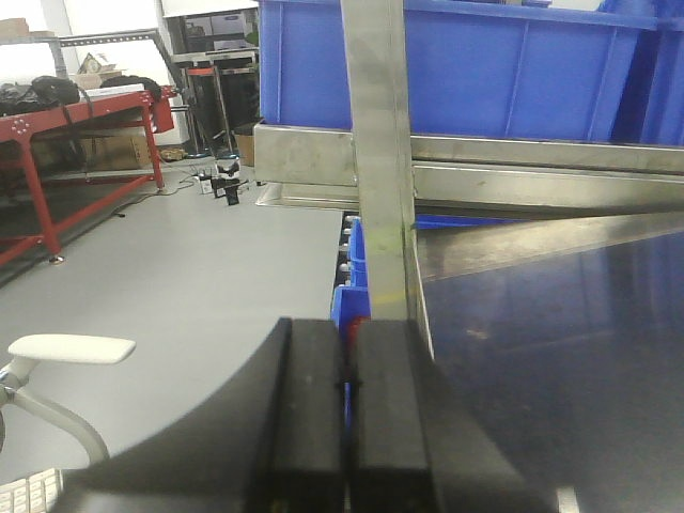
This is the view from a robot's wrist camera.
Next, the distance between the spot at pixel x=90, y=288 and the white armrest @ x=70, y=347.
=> 5.7ft
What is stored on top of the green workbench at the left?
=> The workbench is red, with dark items on it.
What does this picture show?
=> A workshop-like room with a grey floor, a red workbench, large blue bins on a metal rack, a shiny dark tabletop and part of a chair, with dark gripper jaws in the foreground.
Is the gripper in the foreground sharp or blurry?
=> Blurry and out of focus.
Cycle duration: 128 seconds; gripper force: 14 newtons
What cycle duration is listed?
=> The listed cycle duration is 128 seconds.
